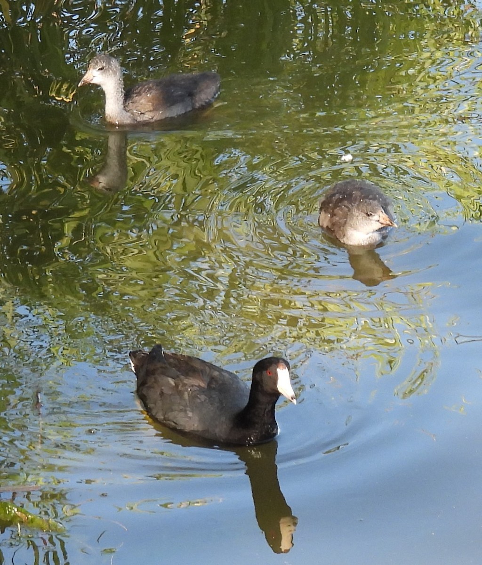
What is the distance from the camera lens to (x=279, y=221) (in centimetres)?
1705

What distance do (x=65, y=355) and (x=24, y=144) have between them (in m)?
6.72

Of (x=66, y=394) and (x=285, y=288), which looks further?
(x=285, y=288)

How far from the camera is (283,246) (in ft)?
53.5

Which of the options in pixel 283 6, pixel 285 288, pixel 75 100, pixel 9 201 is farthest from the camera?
pixel 283 6

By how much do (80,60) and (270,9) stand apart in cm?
329

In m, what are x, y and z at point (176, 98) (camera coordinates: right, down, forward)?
(-0.72, -2.06, 20.92)

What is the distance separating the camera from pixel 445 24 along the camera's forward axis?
2434 centimetres

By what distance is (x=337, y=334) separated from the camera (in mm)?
13789

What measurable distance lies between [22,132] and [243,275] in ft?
18.5

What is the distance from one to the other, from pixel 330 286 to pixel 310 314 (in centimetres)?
94

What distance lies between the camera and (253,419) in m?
11.8

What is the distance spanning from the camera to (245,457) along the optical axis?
11852mm

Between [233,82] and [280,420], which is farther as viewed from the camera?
[233,82]

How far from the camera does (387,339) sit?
13664 millimetres

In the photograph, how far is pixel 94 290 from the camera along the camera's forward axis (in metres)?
14.8

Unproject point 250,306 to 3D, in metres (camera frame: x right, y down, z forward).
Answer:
(0.07, 0.19, 14.42)

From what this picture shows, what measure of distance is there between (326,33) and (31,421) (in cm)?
1323

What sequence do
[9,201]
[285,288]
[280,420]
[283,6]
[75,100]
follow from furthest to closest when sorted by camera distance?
[283,6] → [75,100] → [9,201] → [285,288] → [280,420]

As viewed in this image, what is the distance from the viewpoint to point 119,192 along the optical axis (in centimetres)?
1802

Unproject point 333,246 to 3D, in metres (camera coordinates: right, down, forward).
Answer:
(0.83, -0.33, 16.73)

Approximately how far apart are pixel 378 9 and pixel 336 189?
882 centimetres
